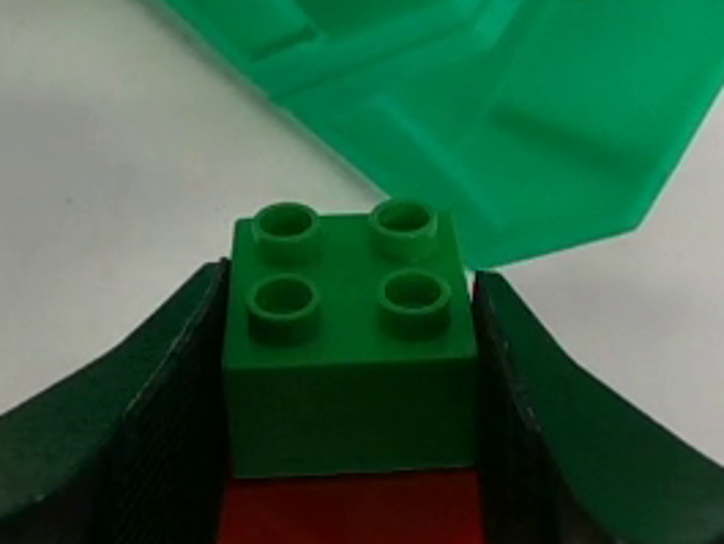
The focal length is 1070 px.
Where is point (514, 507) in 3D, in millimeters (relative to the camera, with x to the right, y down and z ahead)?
(13, 20, 95)

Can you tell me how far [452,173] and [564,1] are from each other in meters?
0.100

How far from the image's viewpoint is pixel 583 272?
48.6 centimetres

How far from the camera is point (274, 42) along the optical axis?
28.1 centimetres

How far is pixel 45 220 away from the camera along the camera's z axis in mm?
302

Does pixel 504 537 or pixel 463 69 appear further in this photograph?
pixel 463 69

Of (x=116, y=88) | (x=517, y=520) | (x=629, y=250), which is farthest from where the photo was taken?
(x=629, y=250)

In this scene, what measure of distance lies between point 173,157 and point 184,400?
22.1 centimetres

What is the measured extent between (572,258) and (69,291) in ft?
0.786

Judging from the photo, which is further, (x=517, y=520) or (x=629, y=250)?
(x=629, y=250)

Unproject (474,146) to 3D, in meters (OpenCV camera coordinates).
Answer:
(0.041, -0.047, 0.391)

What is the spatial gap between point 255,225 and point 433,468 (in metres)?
0.040

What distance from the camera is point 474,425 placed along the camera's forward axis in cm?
13.4

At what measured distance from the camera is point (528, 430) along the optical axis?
9.1 centimetres

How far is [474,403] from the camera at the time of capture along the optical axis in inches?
5.20

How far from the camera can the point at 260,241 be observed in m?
0.145

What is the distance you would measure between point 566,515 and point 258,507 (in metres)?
0.074

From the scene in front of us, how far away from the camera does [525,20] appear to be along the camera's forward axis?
391mm

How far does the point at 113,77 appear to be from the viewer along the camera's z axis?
0.298 meters

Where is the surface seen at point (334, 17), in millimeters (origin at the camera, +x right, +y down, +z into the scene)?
(-7, -68, 280)

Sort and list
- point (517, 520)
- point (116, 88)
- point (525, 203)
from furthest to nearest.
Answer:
1. point (525, 203)
2. point (116, 88)
3. point (517, 520)

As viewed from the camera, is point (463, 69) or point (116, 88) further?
point (463, 69)

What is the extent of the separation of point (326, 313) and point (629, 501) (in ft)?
0.214
